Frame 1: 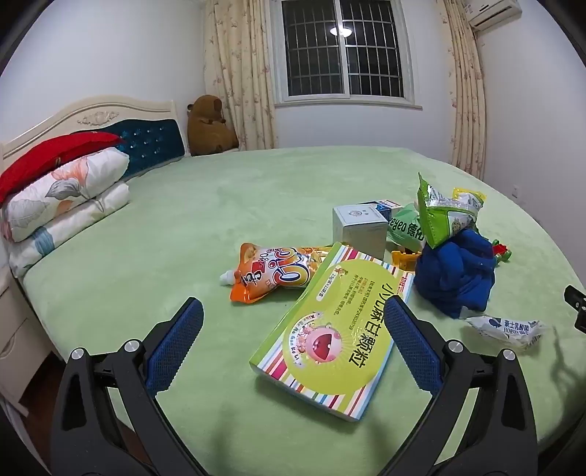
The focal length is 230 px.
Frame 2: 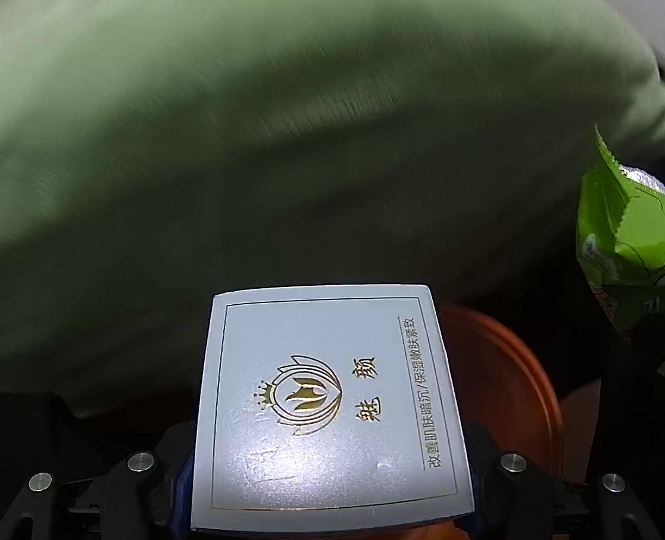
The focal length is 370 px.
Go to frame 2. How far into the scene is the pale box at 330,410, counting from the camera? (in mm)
81 mm

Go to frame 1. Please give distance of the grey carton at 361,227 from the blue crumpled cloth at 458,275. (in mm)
120 mm

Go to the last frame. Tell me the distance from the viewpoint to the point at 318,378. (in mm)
86 mm

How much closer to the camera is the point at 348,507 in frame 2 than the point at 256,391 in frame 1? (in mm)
68 mm

